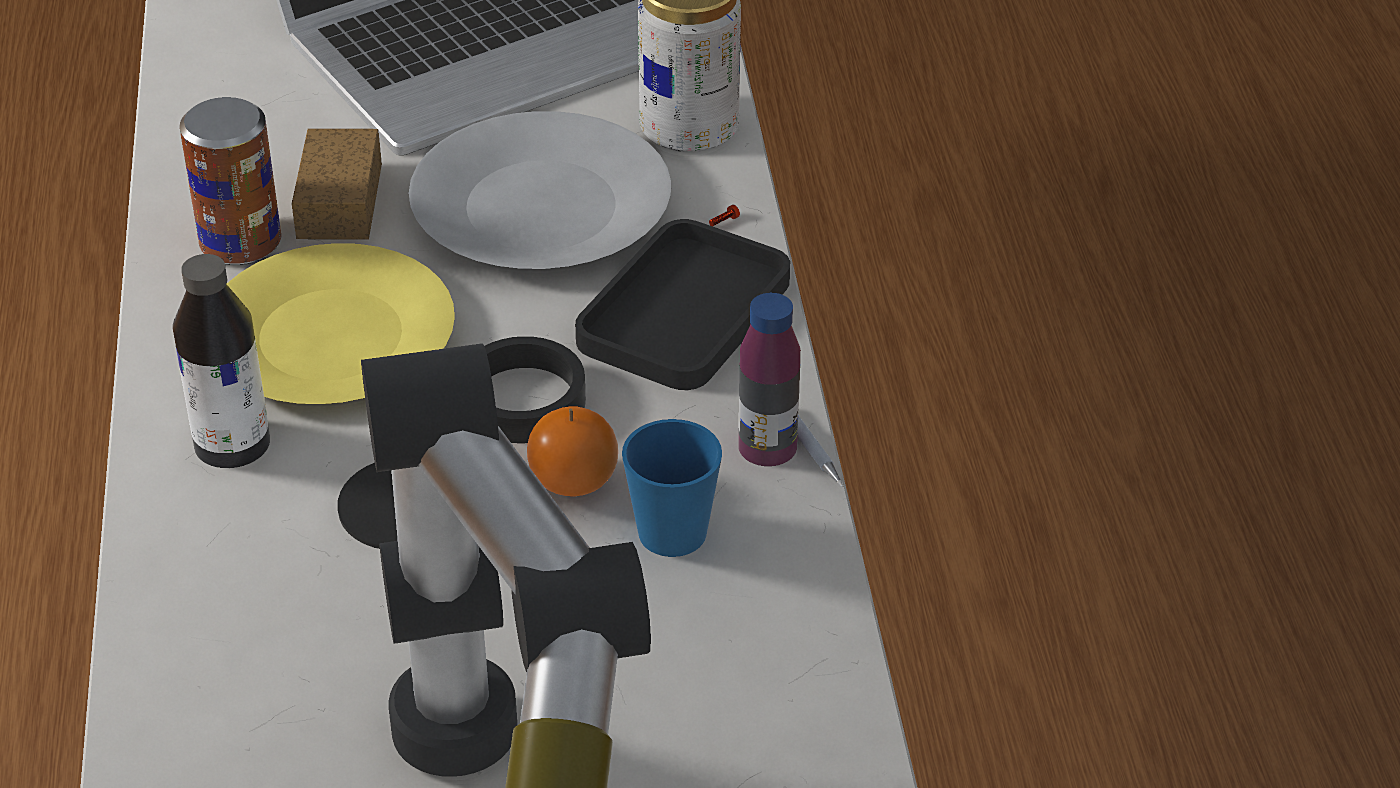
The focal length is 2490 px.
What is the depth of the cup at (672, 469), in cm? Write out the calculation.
Actual span: about 9.5 cm
Edges: (672, 419), (672, 556)
Span in pixels = 556 - 419 = 137 px
Depth = focal length * actual span / span in pixels = 2490 * 9.5 / 137 = 172.7 cm
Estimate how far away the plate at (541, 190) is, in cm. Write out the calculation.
Actual span: about 21.3 cm
Edges: (409, 190), (670, 190)
Span in pixels = 670 - 409 = 261 px
Depth = focal length * actual span / span in pixels = 2490 * 21.3 / 261 = 203.2 cm
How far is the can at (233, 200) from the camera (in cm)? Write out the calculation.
Actual span: about 13.3 cm
Edges: (219, 98), (242, 264)
Span in pixels = sqrt((242 - 219)^2 + (264 - 98)^2) = 168 px
Depth = focal length * actual span / span in pixels = 2490 * 13.3 / 168 = 197.1 cm
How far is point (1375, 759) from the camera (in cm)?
258.7
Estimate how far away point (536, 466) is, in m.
1.765
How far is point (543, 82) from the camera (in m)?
2.162
